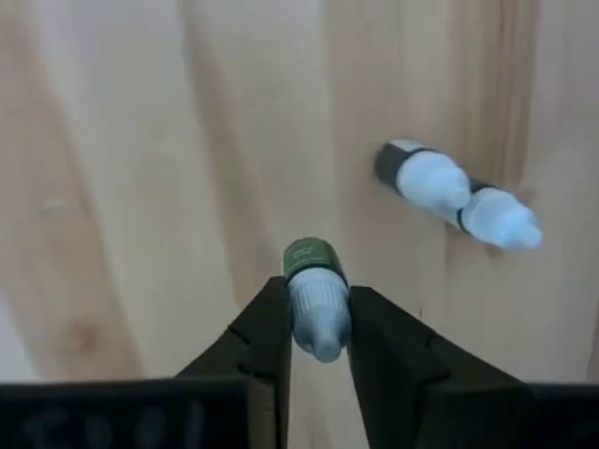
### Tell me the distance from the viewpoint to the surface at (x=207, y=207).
I'd say 15.1 centimeters.

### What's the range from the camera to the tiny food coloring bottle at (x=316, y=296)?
9.8 centimeters or so.

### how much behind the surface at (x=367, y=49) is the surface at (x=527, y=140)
2.2 centimeters more distance.

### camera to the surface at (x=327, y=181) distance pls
It's about 15.5 centimeters away.

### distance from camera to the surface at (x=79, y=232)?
14.6 centimeters or so.

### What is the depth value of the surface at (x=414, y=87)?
Roughly 14.8 centimeters.

